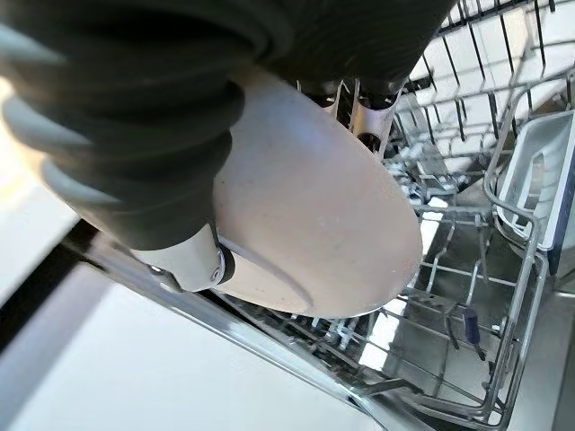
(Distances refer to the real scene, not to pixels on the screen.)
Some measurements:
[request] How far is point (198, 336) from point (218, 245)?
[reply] about 23.7 centimetres
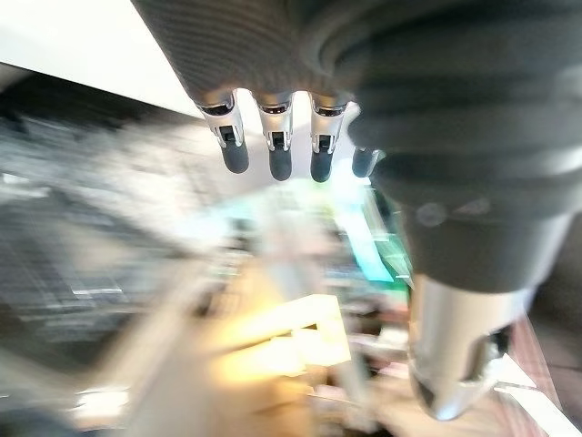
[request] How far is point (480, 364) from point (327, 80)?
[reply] about 9.3 centimetres
